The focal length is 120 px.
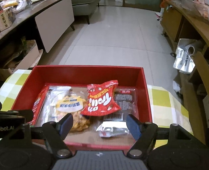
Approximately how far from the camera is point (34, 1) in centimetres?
79.4

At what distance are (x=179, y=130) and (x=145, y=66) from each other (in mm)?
767

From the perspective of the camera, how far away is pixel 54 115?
24.6 cm

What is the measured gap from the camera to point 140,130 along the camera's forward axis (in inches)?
3.76

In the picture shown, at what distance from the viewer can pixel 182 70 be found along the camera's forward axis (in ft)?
1.861

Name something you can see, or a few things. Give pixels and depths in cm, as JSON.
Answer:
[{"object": "dark packet", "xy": [124, 103], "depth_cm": 25.7}, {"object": "small silver wrapper", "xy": [111, 129], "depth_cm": 22.4}, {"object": "red puffed bag", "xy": [103, 101], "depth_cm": 24.9}]

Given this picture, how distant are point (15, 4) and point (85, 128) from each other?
1.030 meters

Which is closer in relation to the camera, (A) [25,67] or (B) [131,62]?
(A) [25,67]

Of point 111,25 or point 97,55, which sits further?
point 111,25

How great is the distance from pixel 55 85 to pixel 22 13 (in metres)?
0.663

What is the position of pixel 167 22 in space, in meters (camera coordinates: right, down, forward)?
(0.567, -0.558, 0.891)

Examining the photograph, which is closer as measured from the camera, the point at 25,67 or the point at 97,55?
the point at 25,67

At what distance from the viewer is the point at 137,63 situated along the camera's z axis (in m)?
0.803

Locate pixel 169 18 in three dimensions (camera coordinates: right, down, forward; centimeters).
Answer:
(55.8, -57.2, 83.0)

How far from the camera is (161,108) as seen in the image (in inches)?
11.20

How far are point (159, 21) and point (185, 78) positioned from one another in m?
1.245

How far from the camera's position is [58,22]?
808mm

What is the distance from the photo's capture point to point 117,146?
168mm
